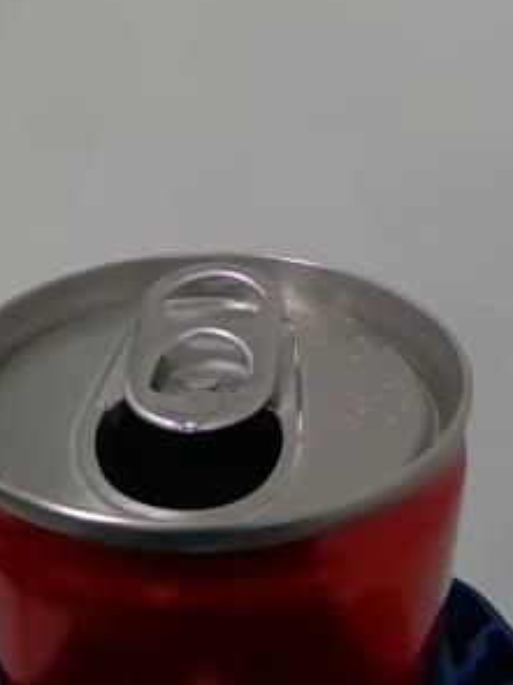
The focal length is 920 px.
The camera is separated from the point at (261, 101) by 329mm.
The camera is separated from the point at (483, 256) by 273mm.
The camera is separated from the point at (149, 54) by 373mm.
